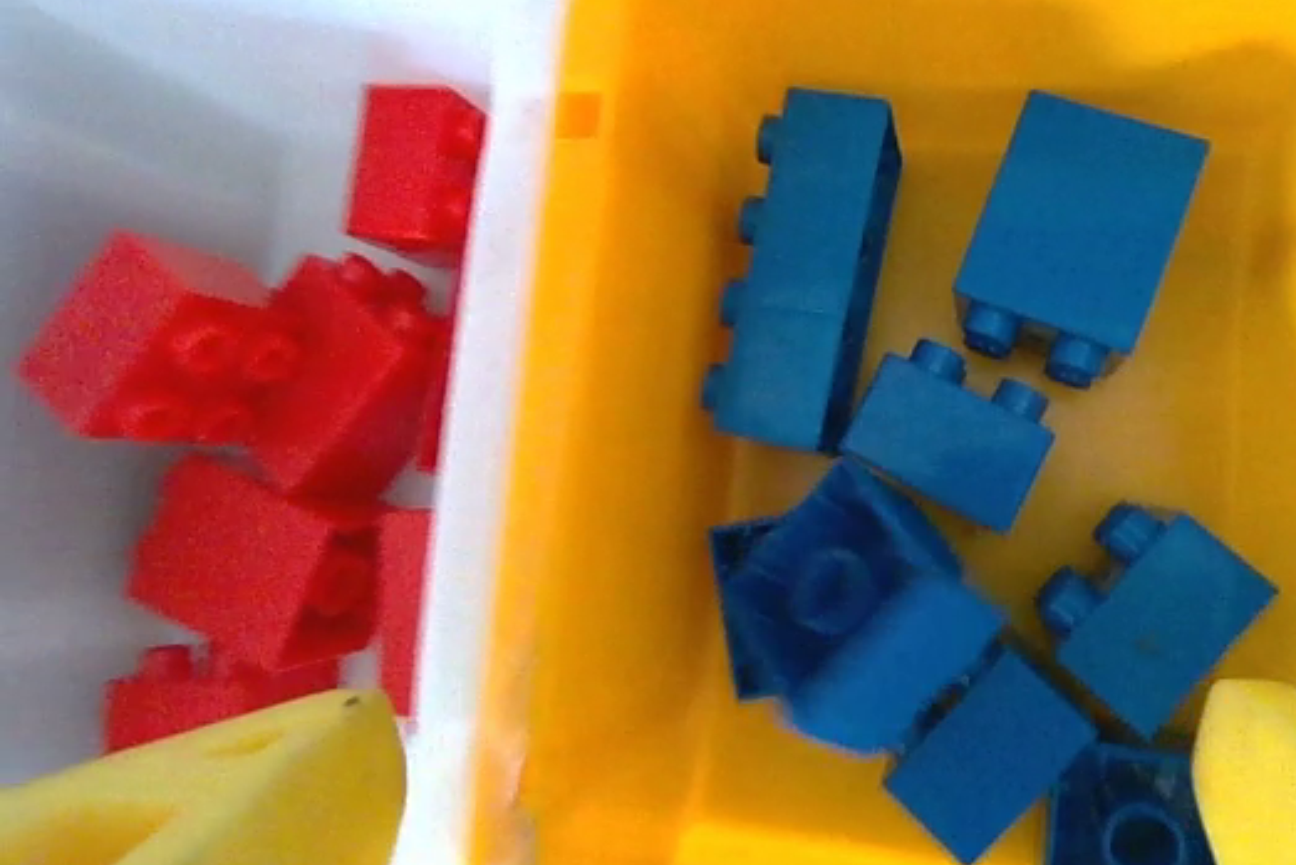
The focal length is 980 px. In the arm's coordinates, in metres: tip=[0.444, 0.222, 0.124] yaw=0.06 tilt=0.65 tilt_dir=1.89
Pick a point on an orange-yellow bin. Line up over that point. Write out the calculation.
Orange-yellow bin: pixel (620, 18)
Where the gripper would land: (870, 659)
Offset right in the image ~ -0.029 m
Offset up in the image ~ 0.091 m
Image right, in the arm's axes = (cos(yaw), sin(yaw)) = (cos(0.06), sin(0.06)) = (0.998, 0.060)
Image up, in the arm's axes = (-sin(yaw), cos(yaw)) = (-0.060, 0.998)
Move = offset right * image right + offset up * image up = -0.029 * (0.998, 0.060) + 0.091 * (-0.060, 0.998) = (-0.034, 0.089) m
New position = tip + move = (0.444, 0.222) + (-0.034, 0.089) = (0.410, 0.311) m
Distance to move = sqrt((-0.034)**2 + 0.089**2) = 0.095 m
Already lined up (within 0.02 m)? 0.095 >= 0.02, so no
